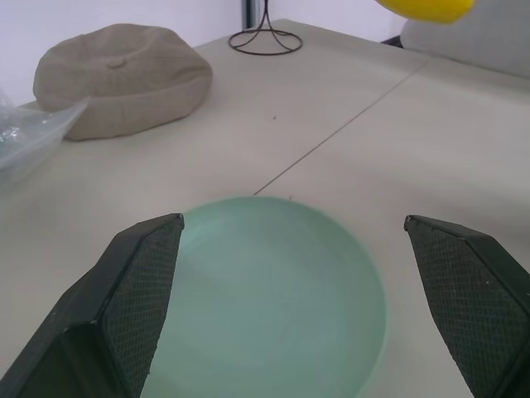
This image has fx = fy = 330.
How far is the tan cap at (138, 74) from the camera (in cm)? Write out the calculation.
True size ≈ 22.9 cm
Edge pixels: (40, 105), (199, 55)
Size in the image = sqrt((199 - 40)^2 + (105 - 55)^2) = 167 px
Distance = focal length * true size / size in the image = 330 * 22.9 / 167 = 45.3 cm
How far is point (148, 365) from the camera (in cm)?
7.4
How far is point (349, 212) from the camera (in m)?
0.32
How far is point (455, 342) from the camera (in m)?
0.08
